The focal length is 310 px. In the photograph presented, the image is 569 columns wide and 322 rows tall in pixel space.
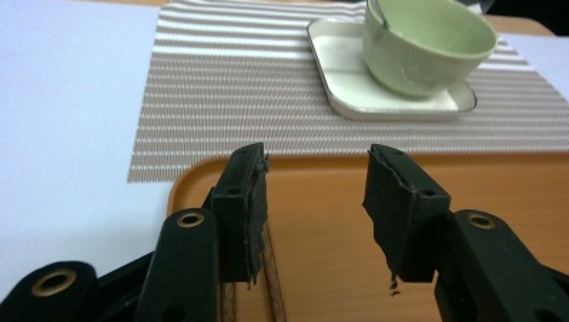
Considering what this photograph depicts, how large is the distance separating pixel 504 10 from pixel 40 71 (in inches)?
62.76

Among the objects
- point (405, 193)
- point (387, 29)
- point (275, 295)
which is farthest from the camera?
point (387, 29)

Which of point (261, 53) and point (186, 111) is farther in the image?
point (261, 53)

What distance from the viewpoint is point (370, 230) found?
0.206 metres

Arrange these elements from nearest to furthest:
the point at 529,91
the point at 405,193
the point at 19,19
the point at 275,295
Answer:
the point at 405,193 → the point at 275,295 → the point at 19,19 → the point at 529,91

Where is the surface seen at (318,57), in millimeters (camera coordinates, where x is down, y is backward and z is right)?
(-101, -302, 34)

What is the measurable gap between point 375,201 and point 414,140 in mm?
194

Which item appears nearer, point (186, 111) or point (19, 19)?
point (186, 111)

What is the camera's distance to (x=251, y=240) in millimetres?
81

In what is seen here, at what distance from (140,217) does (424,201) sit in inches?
6.80

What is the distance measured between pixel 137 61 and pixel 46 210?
6.15 inches

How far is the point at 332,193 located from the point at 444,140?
129 millimetres

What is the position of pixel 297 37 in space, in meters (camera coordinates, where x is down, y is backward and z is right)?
(-0.140, -0.351, 0.015)

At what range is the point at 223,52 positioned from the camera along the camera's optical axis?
31.3cm

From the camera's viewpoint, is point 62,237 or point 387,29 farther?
point 387,29

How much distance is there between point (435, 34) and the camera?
32.3 centimetres

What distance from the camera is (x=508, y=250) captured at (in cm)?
6.1

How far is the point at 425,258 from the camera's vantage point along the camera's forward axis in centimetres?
7.9

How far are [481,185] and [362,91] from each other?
0.429ft

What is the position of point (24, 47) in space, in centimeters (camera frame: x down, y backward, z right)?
(-10.1, -27.7, -23.2)

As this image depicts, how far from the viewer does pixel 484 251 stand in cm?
6.1

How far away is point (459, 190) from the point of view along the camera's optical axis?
0.238 m

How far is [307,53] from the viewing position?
1.093ft
